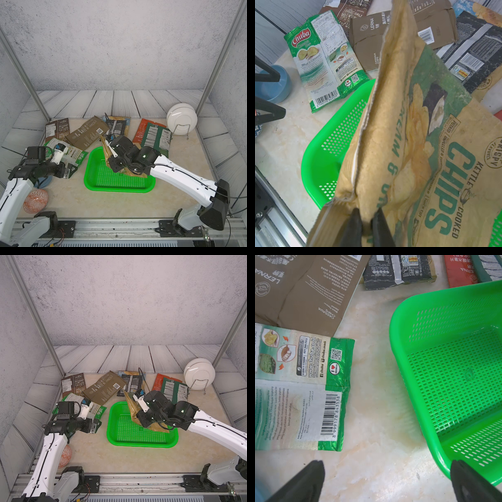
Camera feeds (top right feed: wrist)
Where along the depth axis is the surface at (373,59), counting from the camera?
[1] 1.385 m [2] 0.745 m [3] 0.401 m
3
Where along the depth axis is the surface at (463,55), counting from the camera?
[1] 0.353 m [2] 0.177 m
1
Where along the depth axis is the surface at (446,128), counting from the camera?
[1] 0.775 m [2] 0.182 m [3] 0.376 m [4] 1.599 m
2
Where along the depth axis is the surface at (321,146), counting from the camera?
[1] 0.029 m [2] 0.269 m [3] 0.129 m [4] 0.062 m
2
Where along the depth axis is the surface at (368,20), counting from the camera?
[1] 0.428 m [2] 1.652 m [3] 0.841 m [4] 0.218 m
1
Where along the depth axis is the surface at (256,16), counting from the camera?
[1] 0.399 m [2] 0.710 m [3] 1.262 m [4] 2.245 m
1
